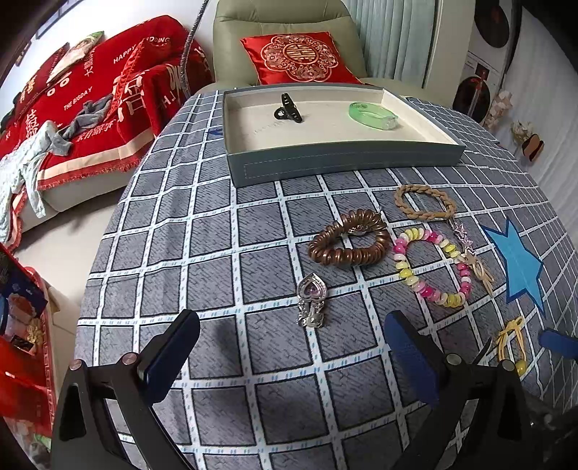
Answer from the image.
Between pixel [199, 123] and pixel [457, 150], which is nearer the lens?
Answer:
pixel [457, 150]
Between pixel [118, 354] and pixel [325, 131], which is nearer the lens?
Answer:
pixel [118, 354]
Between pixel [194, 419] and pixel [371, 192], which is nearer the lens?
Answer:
pixel [194, 419]
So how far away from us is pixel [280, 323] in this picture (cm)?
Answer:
12.4 cm
